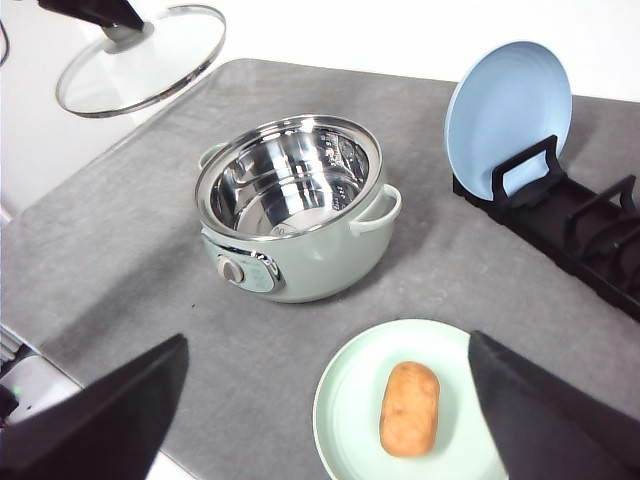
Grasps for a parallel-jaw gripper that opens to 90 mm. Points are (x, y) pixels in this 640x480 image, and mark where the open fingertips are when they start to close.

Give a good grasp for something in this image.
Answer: [[373, 406], [450, 419]]

